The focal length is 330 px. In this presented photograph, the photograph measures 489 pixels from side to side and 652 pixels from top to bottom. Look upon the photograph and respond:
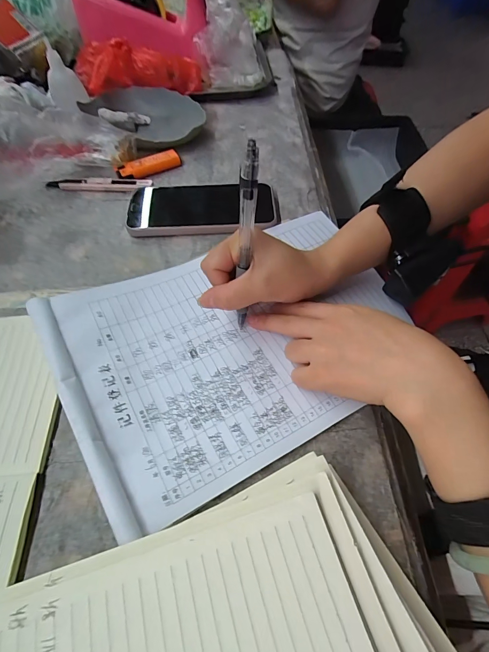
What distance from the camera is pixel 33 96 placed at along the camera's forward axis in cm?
47.5

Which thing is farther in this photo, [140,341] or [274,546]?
[140,341]

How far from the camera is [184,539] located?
0.549 feet

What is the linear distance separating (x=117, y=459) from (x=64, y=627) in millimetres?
89

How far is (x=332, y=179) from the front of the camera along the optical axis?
41.06 inches

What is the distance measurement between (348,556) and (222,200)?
1.160 feet

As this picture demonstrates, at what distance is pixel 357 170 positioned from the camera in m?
1.035

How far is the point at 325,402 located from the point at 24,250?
0.344 m

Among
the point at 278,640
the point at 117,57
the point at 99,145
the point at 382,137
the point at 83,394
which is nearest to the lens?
the point at 278,640

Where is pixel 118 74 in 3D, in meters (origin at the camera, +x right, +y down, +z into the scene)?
(-0.174, -0.350, 0.503)

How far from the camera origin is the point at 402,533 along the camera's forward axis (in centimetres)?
19.7

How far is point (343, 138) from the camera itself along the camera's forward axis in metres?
0.994

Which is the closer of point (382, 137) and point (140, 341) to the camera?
point (140, 341)

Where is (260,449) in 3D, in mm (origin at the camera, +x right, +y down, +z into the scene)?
(12, 89, 226)

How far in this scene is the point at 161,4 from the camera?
554mm

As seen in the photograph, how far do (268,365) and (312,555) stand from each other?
0.138 m

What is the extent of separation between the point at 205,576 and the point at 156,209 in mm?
343

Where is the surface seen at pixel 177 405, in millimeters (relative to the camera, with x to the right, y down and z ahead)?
(-51, 62, 249)

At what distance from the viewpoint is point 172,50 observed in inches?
22.66

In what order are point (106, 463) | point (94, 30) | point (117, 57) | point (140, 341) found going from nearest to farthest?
1. point (106, 463)
2. point (140, 341)
3. point (117, 57)
4. point (94, 30)

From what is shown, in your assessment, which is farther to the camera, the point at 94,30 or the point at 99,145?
the point at 94,30

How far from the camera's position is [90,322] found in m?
0.286

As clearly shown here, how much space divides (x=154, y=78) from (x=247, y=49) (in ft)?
0.551
